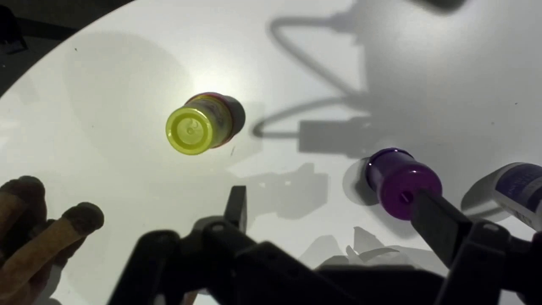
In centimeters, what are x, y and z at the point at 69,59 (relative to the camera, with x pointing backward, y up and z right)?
(-28.3, 8.6, -18.4)

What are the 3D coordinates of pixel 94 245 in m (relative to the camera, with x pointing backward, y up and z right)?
(-0.332, -0.098, -0.190)

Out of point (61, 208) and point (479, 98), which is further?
point (61, 208)

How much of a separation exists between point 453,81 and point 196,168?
9.51 inches

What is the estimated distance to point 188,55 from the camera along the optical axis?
0.897 feet

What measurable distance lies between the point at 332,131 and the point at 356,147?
2.7cm

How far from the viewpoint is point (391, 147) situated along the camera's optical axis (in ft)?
0.92

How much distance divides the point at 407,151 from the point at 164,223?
247 mm

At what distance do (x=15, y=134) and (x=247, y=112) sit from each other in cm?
23.2

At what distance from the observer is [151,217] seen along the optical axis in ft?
1.04

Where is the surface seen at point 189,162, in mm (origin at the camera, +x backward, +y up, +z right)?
(-300, -8, -80)

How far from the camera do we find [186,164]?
0.30 metres

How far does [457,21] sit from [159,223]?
32.6cm

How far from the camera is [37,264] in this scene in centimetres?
28.2

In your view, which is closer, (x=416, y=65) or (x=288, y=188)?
(x=416, y=65)

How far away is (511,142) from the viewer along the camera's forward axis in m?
0.27

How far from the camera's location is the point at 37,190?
314 millimetres

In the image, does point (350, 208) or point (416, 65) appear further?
point (350, 208)

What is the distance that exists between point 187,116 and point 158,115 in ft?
0.25

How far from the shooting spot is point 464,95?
0.870 ft

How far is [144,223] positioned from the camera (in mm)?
321
